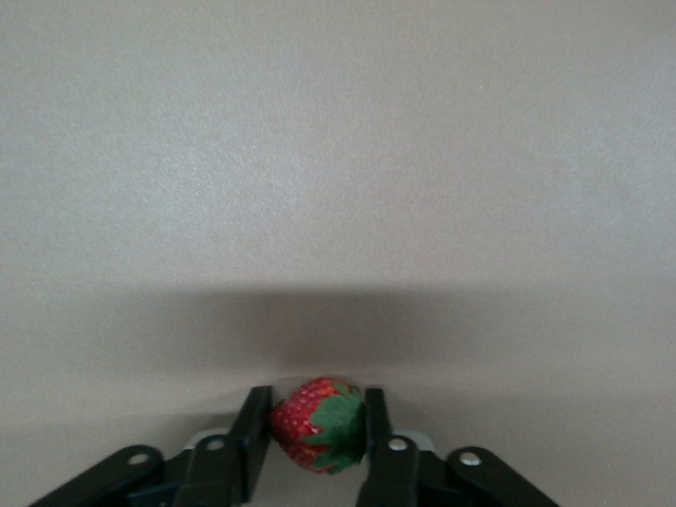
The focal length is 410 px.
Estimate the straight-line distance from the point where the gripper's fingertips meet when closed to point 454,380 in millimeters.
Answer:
58

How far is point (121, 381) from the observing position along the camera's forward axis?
14.7 cm

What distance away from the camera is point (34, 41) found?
14.1 cm

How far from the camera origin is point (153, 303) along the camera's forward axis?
148 mm

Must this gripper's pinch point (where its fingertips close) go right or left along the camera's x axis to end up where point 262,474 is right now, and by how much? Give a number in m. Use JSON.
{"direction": "left", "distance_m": 0.020}

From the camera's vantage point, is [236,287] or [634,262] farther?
[634,262]

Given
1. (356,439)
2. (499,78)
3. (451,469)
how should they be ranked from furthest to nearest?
(499,78), (356,439), (451,469)

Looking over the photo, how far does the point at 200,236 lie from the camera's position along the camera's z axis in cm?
15.0

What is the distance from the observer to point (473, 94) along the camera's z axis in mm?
163

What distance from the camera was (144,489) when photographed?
4.06 inches

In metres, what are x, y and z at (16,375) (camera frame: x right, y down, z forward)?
(-0.114, 0.041, 0.143)

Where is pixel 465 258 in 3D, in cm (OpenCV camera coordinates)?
(5.0, 0.0, 16.4)

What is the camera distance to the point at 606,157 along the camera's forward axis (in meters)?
0.17

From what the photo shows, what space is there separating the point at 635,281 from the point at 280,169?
15.7cm

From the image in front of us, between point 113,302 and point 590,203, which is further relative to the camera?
point 590,203

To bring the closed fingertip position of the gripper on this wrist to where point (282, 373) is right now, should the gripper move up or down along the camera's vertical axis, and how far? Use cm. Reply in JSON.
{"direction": "up", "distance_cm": 1.8}

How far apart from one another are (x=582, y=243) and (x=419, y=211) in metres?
0.07

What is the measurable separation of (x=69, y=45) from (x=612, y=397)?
25.3 cm

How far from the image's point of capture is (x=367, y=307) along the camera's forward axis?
159 millimetres

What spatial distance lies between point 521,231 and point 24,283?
0.19m

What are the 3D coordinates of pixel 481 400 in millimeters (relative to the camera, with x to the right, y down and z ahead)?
(57, 58, 167)

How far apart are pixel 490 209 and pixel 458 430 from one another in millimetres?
90

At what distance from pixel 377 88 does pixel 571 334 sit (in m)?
0.13

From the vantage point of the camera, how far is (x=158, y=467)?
109 mm

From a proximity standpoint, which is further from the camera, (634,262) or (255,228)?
(634,262)

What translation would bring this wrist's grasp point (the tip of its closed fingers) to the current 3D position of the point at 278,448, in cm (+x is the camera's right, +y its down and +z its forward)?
(-1.4, 1.0, -0.9)

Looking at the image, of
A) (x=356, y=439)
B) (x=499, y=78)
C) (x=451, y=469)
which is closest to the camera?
(x=451, y=469)
